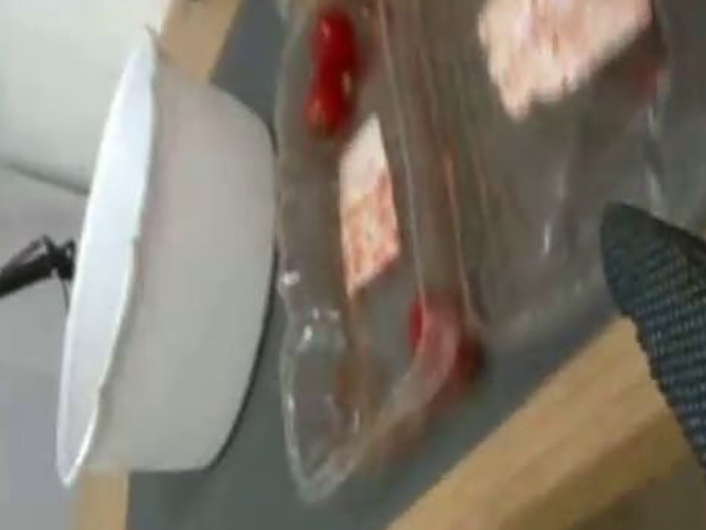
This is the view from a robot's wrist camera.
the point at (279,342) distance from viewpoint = 17 in.
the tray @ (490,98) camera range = 11 in.
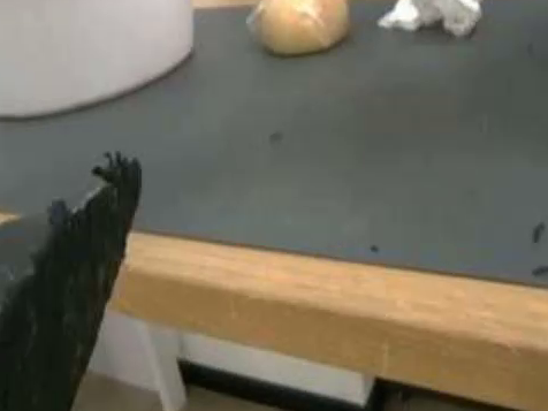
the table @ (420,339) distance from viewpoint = 8 in.
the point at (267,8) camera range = 19 in.
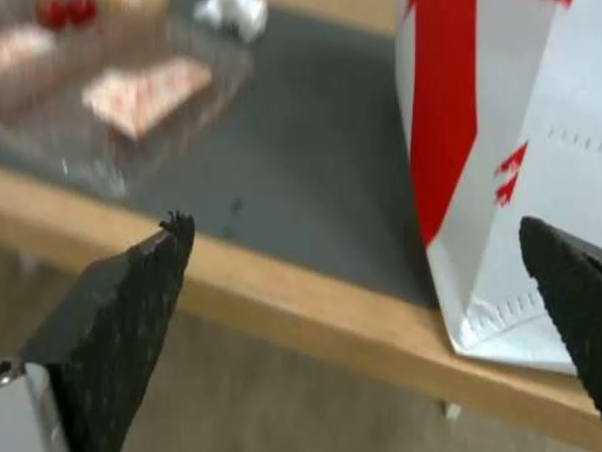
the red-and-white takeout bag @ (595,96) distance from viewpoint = 6 in.
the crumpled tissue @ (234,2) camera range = 18 in.
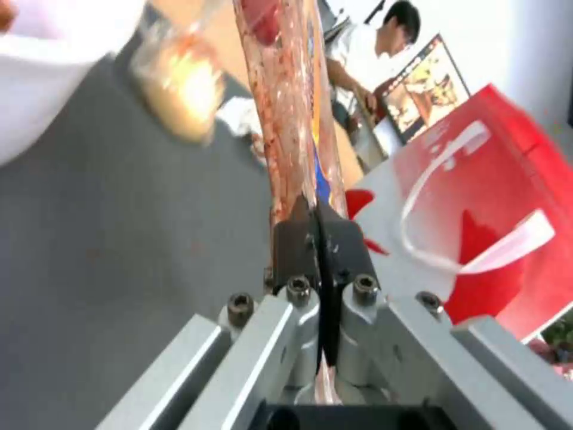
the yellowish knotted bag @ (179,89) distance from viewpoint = 11 in.
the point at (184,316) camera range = 9 in.
